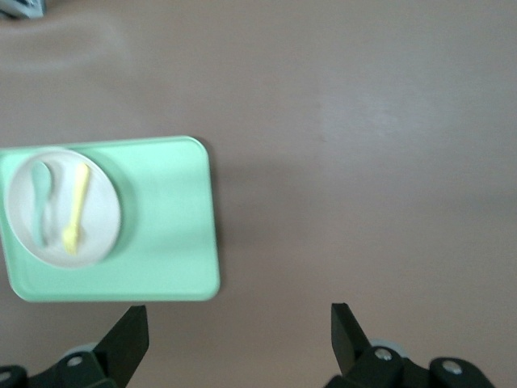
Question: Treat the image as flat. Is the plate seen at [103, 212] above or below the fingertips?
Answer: Above.

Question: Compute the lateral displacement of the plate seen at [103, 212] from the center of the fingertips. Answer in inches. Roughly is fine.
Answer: 10 inches to the left.

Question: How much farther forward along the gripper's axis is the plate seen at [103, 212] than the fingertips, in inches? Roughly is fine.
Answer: 14 inches.

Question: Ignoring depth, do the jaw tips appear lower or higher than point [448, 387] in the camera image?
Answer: Higher.

